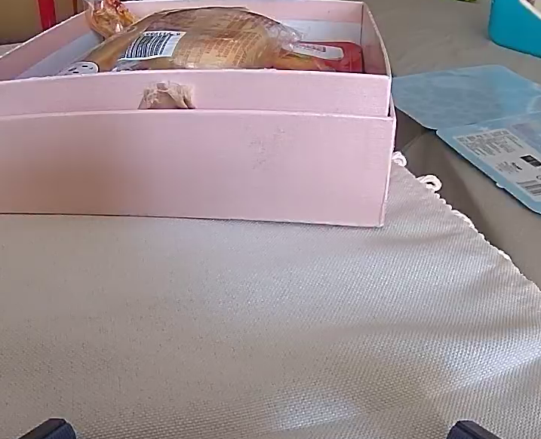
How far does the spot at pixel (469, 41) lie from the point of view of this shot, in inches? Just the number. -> 35.6
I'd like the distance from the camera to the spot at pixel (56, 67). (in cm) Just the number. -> 32.7
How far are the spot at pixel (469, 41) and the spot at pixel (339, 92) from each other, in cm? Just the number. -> 80.6
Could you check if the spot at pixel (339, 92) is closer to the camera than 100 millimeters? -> no
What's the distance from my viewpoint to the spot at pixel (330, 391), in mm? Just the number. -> 161
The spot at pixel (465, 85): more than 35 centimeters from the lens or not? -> yes
